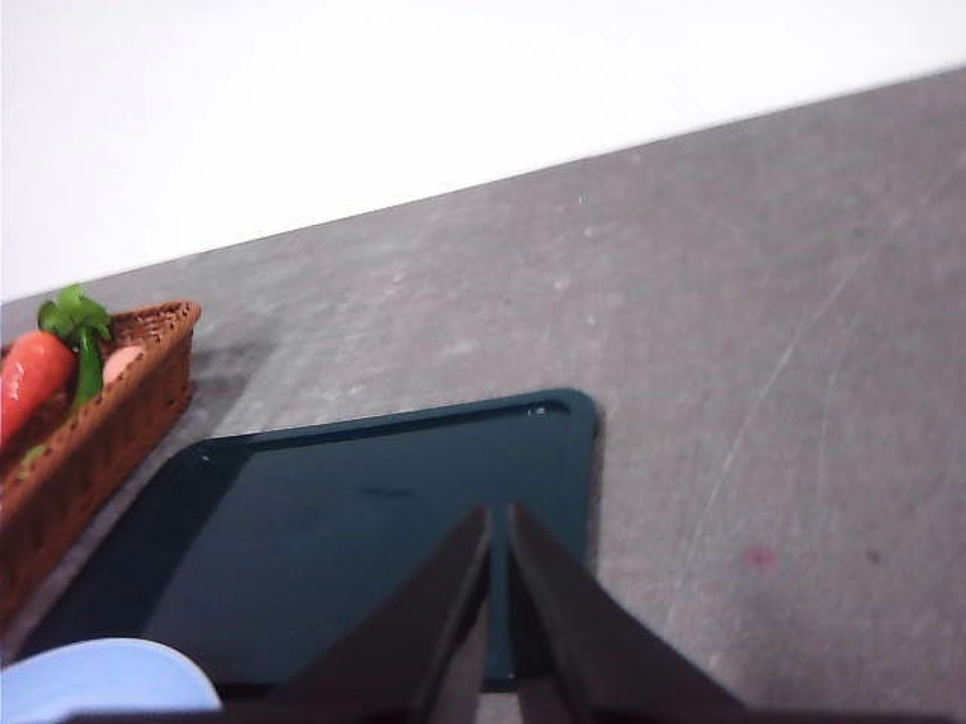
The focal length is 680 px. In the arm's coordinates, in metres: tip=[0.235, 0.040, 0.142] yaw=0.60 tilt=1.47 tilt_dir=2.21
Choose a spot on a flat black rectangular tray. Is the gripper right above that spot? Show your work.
Flat black rectangular tray: at (364, 528)
Spot straight below the gripper: below the picture
Offset right in the picture ≈ -0.107 m
Offset up in the picture ≈ 0.152 m
Picture right, in the arm's axes = (cos(yaw), sin(yaw)) = (cos(0.60), sin(0.60)) = (0.825, 0.565)
Picture up, in the arm's axes = (-sin(yaw), cos(yaw)) = (-0.565, 0.825)
Move = offset right × picture right + offset up × picture up = -0.107 × (0.825, 0.565) + 0.152 × (-0.565, 0.825) = (-0.174, 0.065) m
New position = tip + move = (0.235, 0.040) + (-0.174, 0.065) = (0.061, 0.105) m
Distance to move = √((-0.174)² + 0.065²) = 0.186 m
Lined up (within 0.02 m)? 0.186 ≥ 0.02, so no
